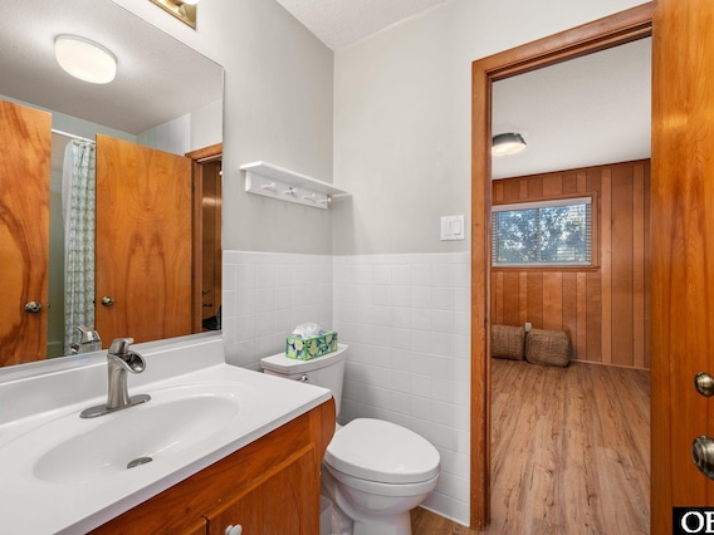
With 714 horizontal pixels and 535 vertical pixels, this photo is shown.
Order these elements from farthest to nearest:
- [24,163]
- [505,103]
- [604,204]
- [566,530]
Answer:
[604,204]
[505,103]
[566,530]
[24,163]

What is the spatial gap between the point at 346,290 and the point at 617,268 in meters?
3.49

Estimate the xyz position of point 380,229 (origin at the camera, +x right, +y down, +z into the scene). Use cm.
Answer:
(13, -20, 174)

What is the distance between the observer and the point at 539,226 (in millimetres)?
4112

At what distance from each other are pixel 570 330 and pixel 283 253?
378 cm

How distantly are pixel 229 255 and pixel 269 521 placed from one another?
0.91 metres

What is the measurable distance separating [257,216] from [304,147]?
50cm

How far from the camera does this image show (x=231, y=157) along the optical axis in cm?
135

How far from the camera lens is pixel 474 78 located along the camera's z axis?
1.46 meters

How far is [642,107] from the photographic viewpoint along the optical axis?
2.40 metres

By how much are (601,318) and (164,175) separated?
4.40 metres

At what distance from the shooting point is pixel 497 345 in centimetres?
395

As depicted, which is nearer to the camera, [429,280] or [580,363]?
[429,280]

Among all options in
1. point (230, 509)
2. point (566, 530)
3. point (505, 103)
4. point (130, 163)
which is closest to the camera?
point (230, 509)

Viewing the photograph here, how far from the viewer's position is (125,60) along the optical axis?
41.9 inches

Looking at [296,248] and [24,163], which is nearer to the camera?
[24,163]

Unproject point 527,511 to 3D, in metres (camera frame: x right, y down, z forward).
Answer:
(0.81, 1.16, 1.54)

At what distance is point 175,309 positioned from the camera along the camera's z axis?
1.16 metres

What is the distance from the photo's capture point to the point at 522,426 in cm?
236

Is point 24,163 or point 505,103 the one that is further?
point 505,103

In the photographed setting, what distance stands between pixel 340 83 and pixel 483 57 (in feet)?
2.63

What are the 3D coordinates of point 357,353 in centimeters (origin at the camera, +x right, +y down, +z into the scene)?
(1, 47, 181)

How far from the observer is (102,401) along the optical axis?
0.93m
